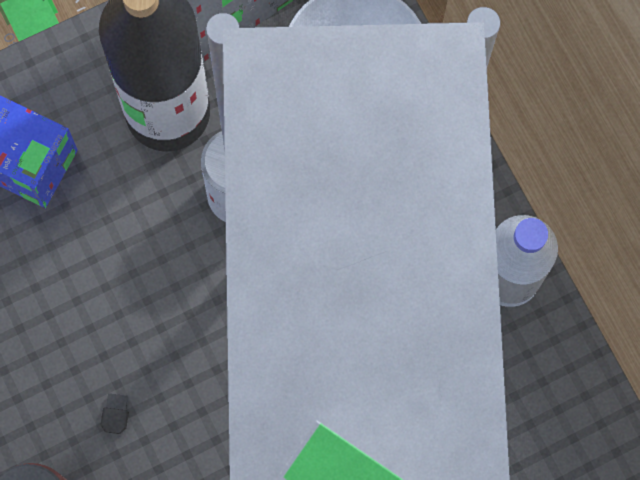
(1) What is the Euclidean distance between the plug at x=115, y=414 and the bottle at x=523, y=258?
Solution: 0.43m.
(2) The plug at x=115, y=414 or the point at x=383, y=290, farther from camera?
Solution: The plug at x=115, y=414.
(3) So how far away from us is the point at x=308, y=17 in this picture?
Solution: 1.73m.
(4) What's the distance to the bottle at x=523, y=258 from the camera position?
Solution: 1.56m.
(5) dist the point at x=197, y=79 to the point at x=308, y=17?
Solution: 0.19m.
